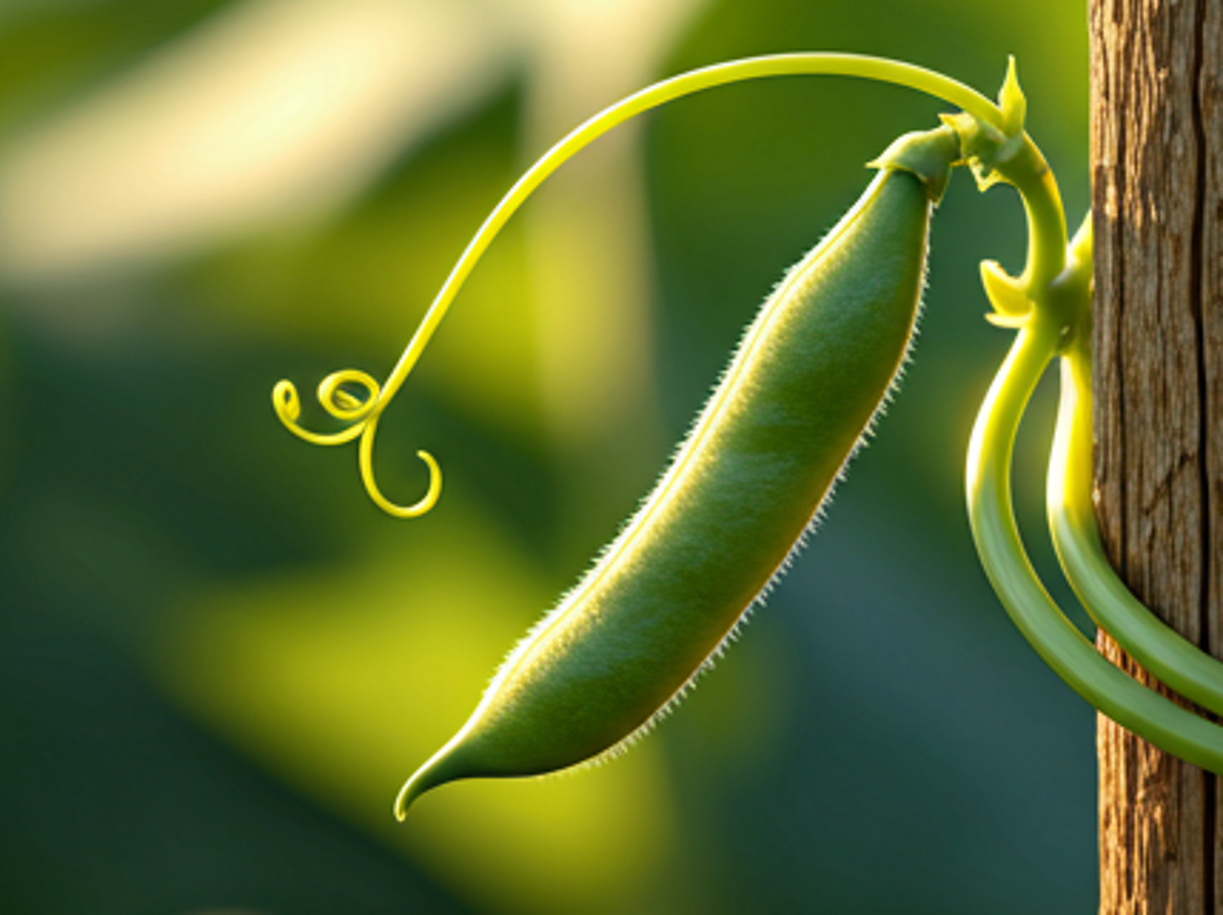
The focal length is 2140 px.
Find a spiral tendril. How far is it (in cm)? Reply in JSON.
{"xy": [531, 178], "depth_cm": 18.6}
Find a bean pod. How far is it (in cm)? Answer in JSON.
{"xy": [722, 494], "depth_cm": 17.4}
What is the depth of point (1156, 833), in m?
0.169
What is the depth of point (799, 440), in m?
0.174
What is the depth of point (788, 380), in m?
0.173
